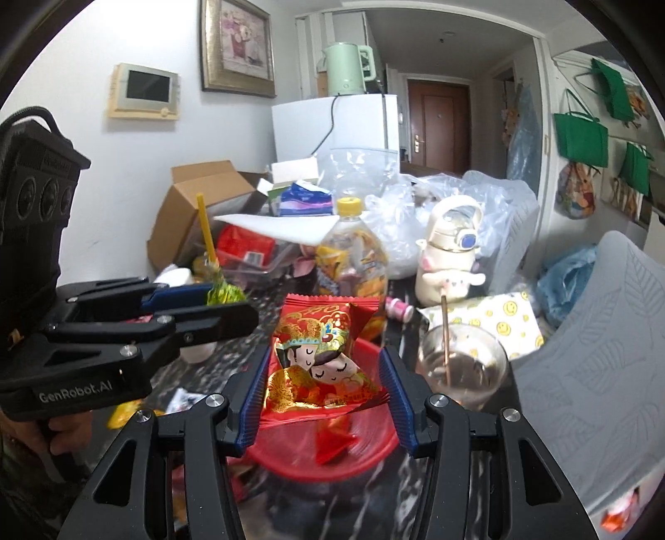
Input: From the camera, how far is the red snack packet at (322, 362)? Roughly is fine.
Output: Relative to the camera, the red snack packet at (322, 362) sits at a depth of 4 inches.
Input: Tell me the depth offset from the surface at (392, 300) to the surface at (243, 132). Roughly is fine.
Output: From the viewpoint, the surface at (243, 132) is farther than the surface at (392, 300) by approximately 17 inches.
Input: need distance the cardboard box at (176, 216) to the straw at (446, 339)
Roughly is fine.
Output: From the cardboard box at (176, 216) to the straw at (446, 339) it is 20 inches.
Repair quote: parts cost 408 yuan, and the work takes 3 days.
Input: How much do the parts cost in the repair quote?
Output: 408 yuan
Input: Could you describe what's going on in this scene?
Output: Black gripper jaws with blue pads are holding up a shiny, decorated packet over a dark marbled table crowded with household items. Around it are a bottle, a cup, a cardboard box and lots of plastic bags. Behind the table are white walls and a passage leading to a brown door.
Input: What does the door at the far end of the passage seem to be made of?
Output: It looks like it's made of brown wood.
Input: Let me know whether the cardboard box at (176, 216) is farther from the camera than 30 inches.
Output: Nope.
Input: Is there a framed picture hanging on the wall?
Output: Yes, a framed picture hangs on the wall at the upper left.
